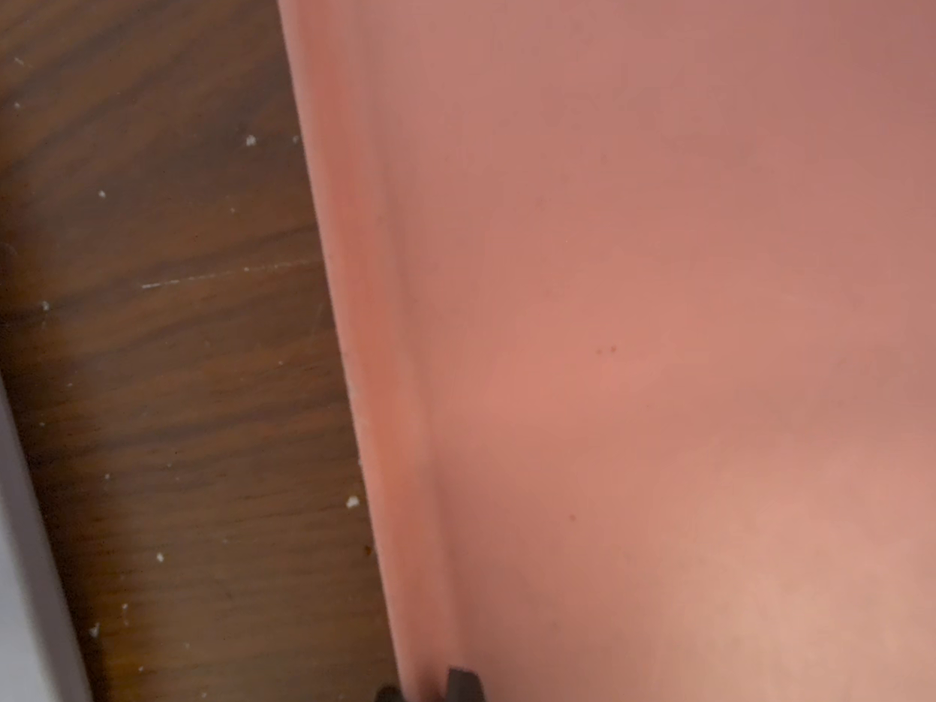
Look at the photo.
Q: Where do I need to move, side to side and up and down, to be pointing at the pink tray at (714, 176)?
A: Right 0.052 m / up 0.079 m
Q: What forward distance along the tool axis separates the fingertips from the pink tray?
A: 0.025 m
